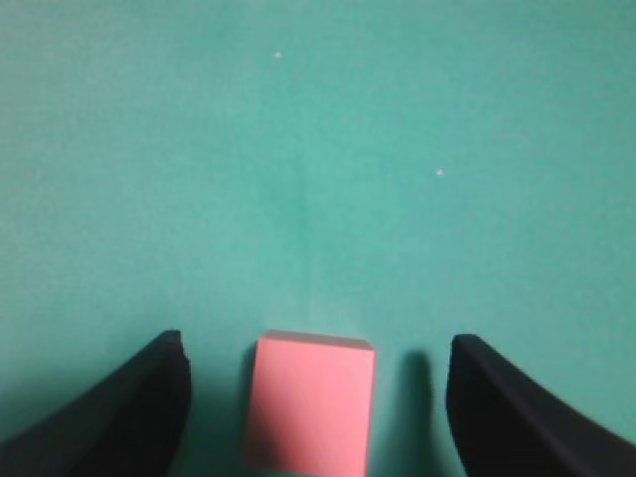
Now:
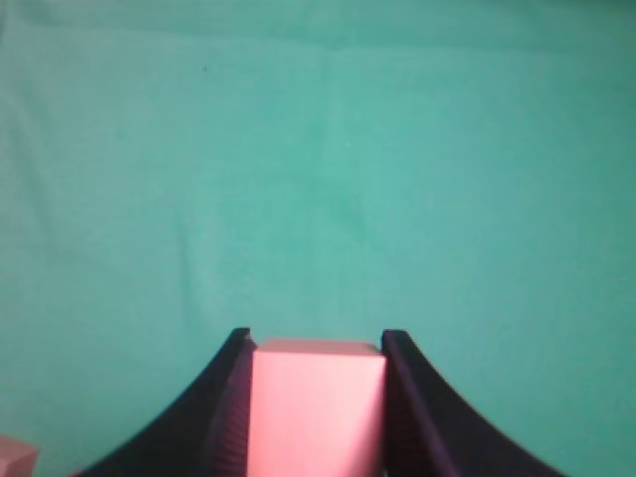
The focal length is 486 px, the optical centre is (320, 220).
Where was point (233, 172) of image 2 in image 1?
[34, 113]
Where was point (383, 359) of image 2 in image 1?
on the gripper
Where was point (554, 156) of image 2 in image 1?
out of view
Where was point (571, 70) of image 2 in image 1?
out of view
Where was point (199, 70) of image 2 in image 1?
out of view
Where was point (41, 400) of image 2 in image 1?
out of view
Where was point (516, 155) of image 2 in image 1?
[592, 77]
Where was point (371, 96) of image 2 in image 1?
out of view
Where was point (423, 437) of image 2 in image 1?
on the gripper
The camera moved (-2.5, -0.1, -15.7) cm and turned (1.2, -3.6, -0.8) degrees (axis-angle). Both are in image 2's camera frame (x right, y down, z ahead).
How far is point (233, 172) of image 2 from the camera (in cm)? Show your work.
Same point in image 1: (34, 113)
Lens distortion: small
Without the rotation = (34, 113) rotated by (-1.2, 3.6, 0.8) degrees = (76, 123)
Parallax in x = 76 − 233 = -157 px
Pixels from centre = 76 − 320 = -244 px
Depth = (focal length × move right − pixels from centre × move ahead) ÷ parallax = (486 × (-2.5) − (-244) × (-15.7)) ÷ (-157) = (-1215 − 3830.8) ÷ (-157) = -5045.8 ÷ (-157) = 32.1 cm
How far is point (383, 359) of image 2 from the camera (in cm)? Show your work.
Same point in image 1: it moves with the camera, so can't triangulate
Depth ≈ 10.1 cm
